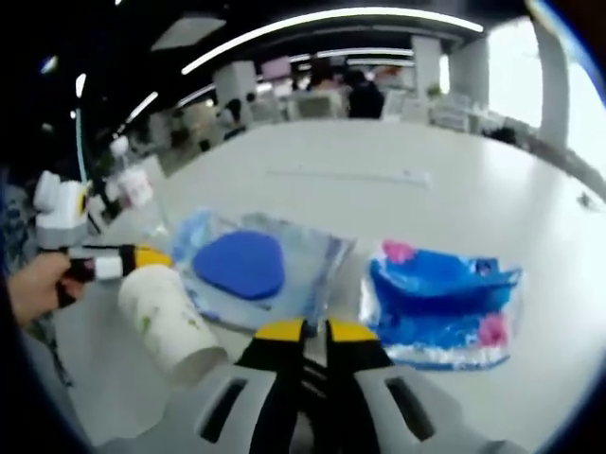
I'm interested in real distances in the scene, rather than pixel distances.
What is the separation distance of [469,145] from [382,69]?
5042mm

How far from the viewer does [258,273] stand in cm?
16.9

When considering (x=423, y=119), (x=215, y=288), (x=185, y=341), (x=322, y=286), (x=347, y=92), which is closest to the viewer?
(x=185, y=341)

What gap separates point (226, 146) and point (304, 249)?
0.697 m

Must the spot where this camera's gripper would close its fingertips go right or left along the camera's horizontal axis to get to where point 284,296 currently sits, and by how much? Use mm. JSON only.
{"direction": "left", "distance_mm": 33}

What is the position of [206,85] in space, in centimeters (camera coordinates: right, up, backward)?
(-251.1, 349.2, -339.0)

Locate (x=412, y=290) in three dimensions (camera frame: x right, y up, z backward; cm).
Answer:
(6.7, -4.0, -11.7)

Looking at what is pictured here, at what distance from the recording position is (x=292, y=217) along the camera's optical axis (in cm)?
25.0

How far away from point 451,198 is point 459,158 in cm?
22.8

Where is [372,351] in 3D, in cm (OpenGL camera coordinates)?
(2.7, -5.4, -7.6)

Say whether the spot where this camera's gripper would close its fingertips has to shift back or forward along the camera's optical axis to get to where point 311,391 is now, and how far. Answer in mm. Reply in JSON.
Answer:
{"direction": "back", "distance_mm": 33}

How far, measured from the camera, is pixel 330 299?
155mm

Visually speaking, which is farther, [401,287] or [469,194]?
[469,194]

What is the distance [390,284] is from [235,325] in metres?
0.119

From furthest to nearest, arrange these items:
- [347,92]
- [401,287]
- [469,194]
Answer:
1. [347,92]
2. [469,194]
3. [401,287]

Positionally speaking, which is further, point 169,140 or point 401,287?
point 169,140

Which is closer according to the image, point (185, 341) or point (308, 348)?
point (185, 341)

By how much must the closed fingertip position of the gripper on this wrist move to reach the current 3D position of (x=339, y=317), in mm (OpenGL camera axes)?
(10, -10, -14)

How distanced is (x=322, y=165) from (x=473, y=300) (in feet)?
1.082

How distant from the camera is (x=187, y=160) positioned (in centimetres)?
355.2

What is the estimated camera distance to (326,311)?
146mm

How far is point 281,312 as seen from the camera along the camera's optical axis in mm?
140

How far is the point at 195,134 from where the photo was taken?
143.63 inches

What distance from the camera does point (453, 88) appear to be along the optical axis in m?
3.040

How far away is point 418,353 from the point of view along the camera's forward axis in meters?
0.102

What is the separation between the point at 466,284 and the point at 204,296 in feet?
0.706

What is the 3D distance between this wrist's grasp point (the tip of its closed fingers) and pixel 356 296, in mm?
35
